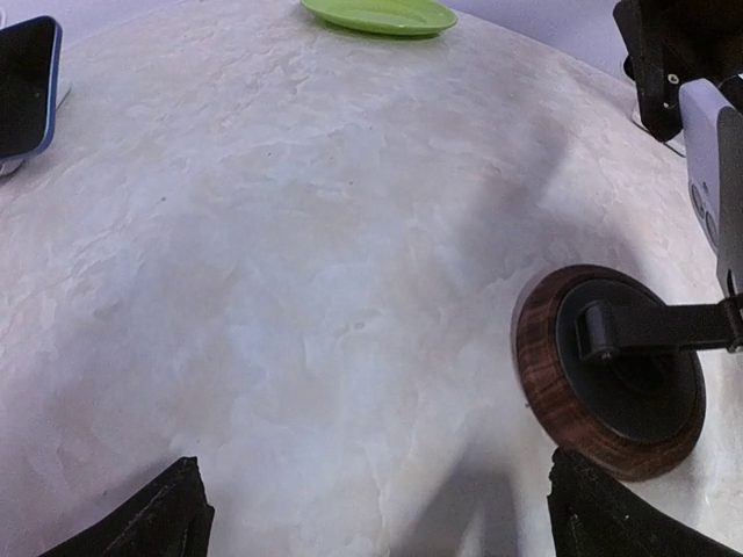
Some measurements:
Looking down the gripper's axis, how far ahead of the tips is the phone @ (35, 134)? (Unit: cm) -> Around 8.6 centimetres forward.
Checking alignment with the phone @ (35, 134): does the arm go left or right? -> Left!
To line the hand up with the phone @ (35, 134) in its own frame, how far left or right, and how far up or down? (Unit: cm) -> It's 15.2 centimetres left and 8.7 centimetres up in the gripper's frame.
